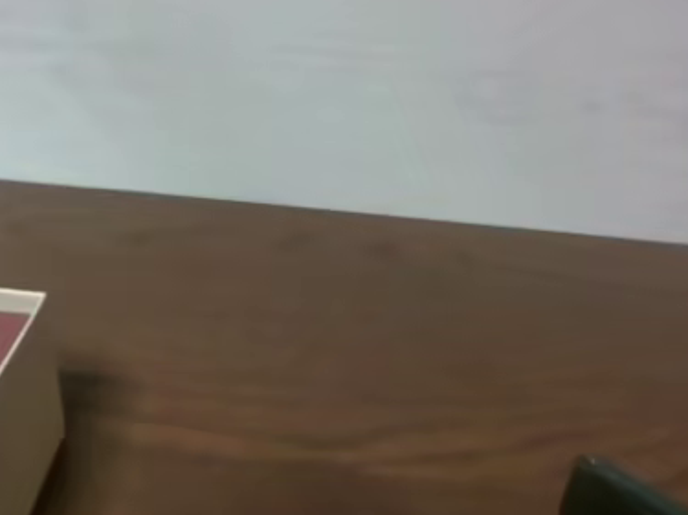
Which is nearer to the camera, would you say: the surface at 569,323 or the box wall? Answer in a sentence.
The box wall is nearer the lens.

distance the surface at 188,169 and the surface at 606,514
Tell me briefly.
Close to 55.3 centimeters.

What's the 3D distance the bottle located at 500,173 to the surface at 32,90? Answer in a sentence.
This image doesn't seem to have a bottle in it.

